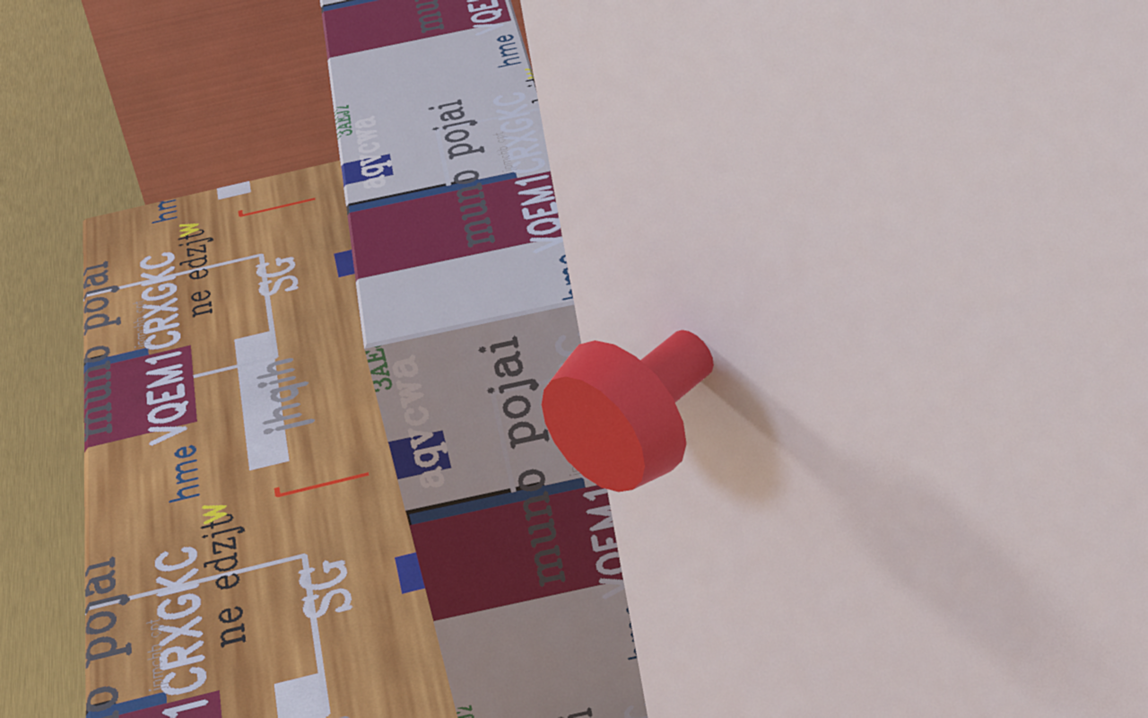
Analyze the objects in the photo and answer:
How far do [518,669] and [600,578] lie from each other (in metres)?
0.038

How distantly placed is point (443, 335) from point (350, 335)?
0.915ft

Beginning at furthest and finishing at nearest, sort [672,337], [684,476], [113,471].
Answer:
1. [113,471]
2. [684,476]
3. [672,337]

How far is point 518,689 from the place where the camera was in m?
0.585

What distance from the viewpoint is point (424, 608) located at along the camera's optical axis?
0.655 m

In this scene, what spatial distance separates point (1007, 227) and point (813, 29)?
1.66 inches

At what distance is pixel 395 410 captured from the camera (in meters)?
0.525

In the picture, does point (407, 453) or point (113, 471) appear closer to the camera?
point (407, 453)

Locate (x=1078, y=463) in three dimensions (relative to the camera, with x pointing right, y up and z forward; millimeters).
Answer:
(79, -16, 325)

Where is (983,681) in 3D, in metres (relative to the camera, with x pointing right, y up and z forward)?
(0.073, -0.058, 0.371)

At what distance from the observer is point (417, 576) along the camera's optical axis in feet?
2.193

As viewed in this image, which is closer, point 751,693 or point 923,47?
point 923,47

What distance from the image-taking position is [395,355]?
1.691ft

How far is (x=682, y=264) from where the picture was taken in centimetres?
36.6

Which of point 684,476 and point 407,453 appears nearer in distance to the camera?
point 684,476

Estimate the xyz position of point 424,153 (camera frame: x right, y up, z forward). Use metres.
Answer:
(-0.042, 0.058, 0.587)

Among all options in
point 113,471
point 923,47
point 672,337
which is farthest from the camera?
point 113,471

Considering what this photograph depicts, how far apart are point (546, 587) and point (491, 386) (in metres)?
0.070

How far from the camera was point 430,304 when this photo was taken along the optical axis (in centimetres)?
52.3

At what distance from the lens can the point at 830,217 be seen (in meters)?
0.334

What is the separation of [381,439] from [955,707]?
379mm

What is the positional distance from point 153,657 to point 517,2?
654 millimetres

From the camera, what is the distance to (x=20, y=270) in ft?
8.535
